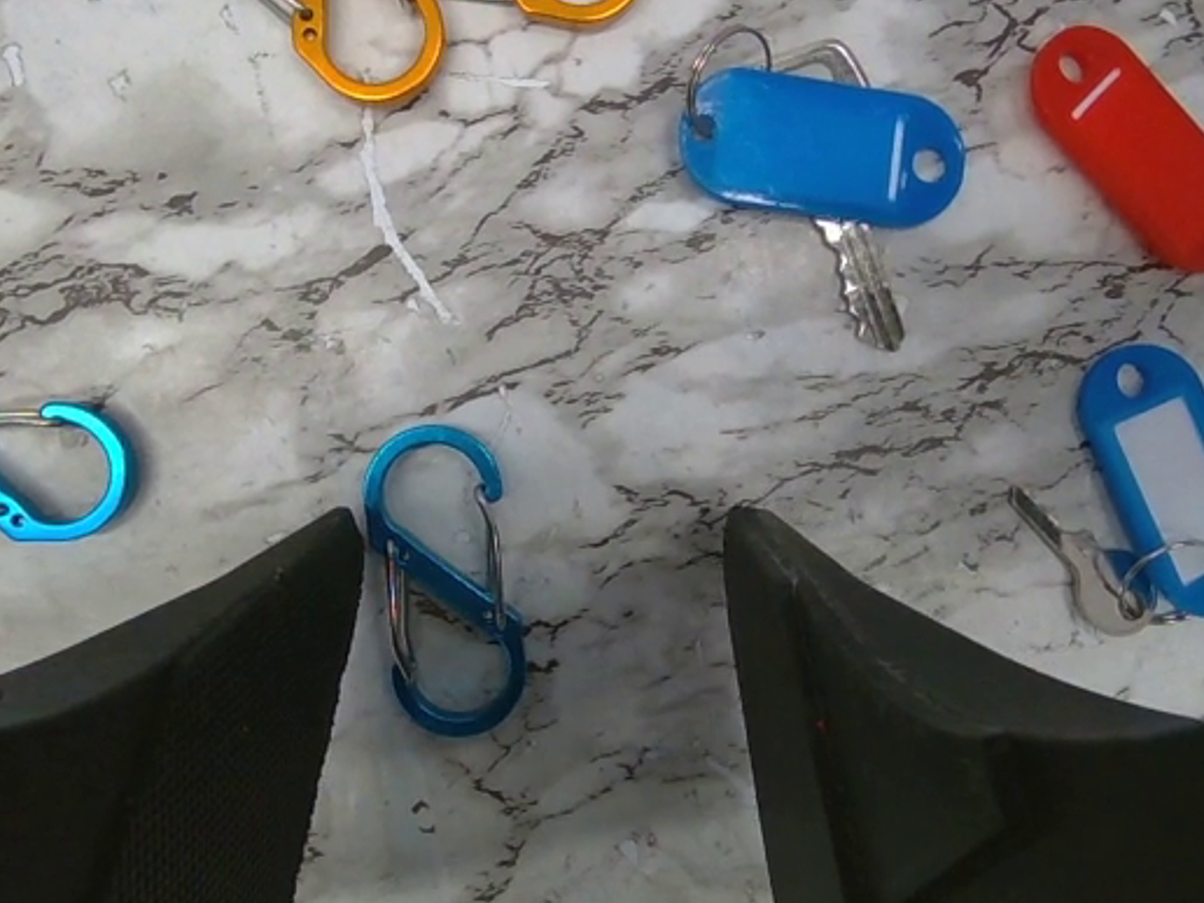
**Question:** To widen the gap between the blue clip @ (x=481, y=607) and the blue tag @ (x=773, y=141) by moving only the blue tag @ (x=773, y=141), should it be shoved left or right in the image?
**Answer:** right

**Question:** If the arm picks up objects in order from the left of the image to the right, which does it grab first, the blue clip @ (x=481, y=607) or the blue tag @ (x=773, y=141)?
**Answer:** the blue clip

